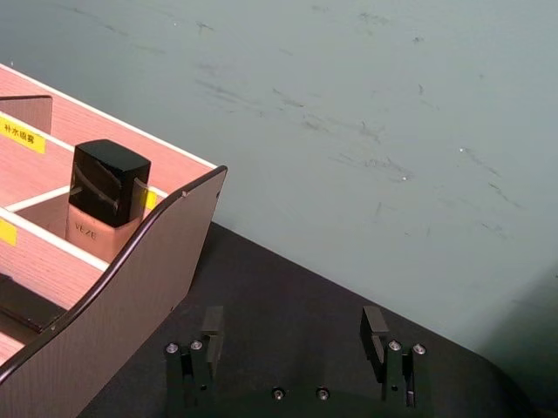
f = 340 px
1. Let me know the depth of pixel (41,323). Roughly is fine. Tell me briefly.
Somewhere near 0.18 m.
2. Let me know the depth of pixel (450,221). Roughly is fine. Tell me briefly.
Somewhere near 0.38 m.
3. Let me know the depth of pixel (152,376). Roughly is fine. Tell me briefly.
Somewhere near 0.25 m.
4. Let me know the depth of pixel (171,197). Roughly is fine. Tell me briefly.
Somewhere near 0.20 m.
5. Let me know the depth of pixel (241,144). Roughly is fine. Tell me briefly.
Somewhere near 0.43 m.
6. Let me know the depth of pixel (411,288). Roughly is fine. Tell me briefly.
Somewhere near 0.43 m.
